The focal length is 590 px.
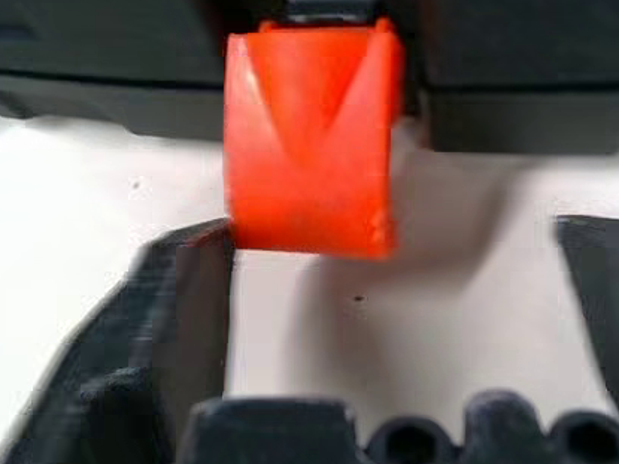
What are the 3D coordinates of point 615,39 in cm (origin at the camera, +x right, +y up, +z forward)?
(4.4, 2.8, 8.1)

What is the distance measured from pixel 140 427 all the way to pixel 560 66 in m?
0.08

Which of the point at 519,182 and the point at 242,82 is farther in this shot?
the point at 519,182

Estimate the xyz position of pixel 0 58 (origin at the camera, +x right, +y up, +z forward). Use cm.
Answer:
(-6.1, 3.5, 12.1)

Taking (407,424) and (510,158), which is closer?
(407,424)

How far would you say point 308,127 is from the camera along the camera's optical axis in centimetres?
8.8

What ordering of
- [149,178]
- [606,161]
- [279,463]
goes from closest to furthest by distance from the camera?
[279,463] → [606,161] → [149,178]

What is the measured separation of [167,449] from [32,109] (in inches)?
4.51

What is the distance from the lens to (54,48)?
4.38 inches

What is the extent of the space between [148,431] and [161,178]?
94mm

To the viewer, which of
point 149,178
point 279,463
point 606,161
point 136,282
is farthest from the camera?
point 149,178

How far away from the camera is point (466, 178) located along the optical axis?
0.12 meters

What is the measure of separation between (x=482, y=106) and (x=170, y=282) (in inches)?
2.42

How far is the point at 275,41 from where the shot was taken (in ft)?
0.29

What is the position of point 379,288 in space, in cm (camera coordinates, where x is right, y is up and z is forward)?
(1.4, -1.1, 11.9)

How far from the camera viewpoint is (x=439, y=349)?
110mm

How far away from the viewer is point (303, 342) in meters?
0.12

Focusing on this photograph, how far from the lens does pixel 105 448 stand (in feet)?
0.20

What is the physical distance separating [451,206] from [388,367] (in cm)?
3.6

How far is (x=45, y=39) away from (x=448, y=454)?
99 mm

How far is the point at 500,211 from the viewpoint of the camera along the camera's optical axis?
11.8cm

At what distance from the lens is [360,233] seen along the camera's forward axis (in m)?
0.09

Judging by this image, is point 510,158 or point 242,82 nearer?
point 242,82
